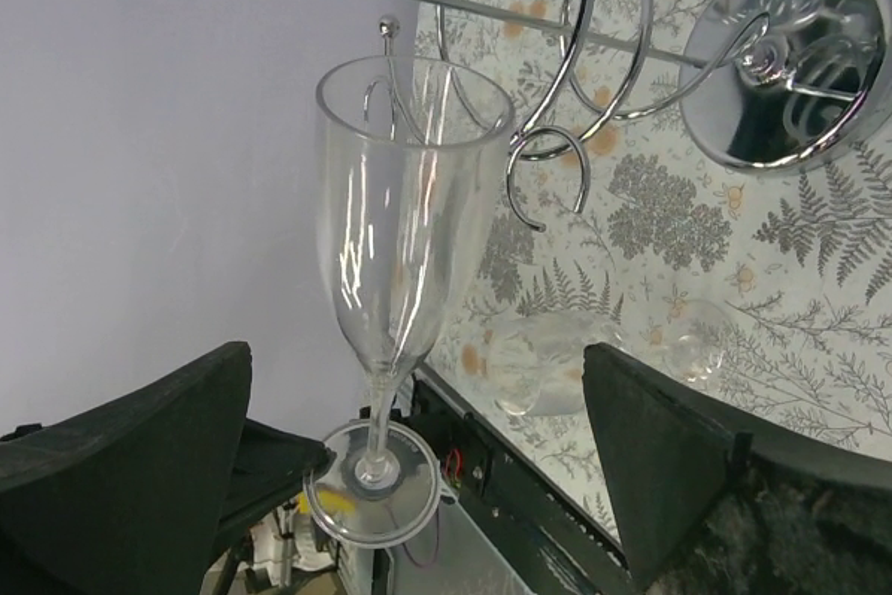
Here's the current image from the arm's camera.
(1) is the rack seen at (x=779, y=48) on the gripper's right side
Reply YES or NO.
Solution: YES
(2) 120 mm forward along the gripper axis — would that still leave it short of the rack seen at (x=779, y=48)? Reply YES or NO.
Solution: YES
